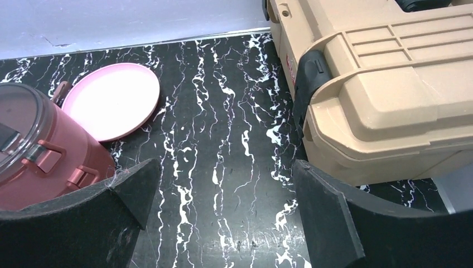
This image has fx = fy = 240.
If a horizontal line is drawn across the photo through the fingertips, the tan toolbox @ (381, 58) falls above it.
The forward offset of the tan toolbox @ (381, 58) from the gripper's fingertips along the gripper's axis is 11.5 centimeters.
